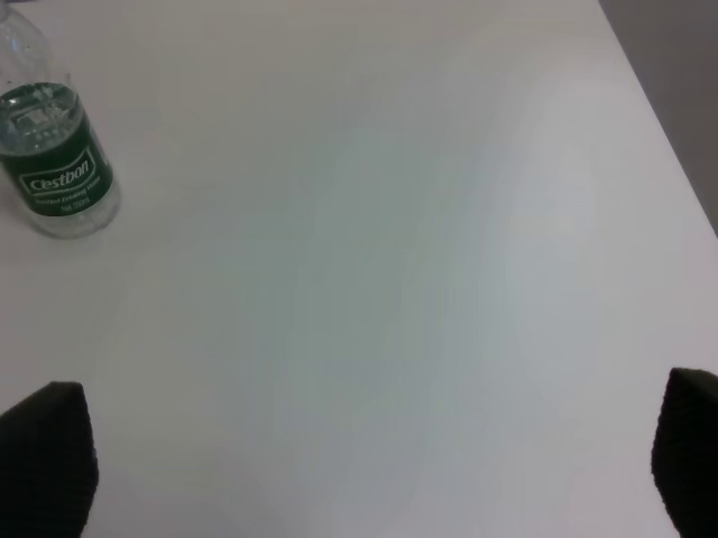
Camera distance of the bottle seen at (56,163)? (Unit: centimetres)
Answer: approximately 28.8 centimetres
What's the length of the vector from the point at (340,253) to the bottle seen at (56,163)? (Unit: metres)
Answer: approximately 0.129 metres
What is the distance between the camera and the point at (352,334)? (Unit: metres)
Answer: approximately 0.301 metres
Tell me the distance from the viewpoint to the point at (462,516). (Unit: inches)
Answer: approximately 10.0 inches
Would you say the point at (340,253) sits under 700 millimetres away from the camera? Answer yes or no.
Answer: yes
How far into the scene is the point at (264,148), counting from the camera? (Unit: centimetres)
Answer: approximately 37.2 centimetres
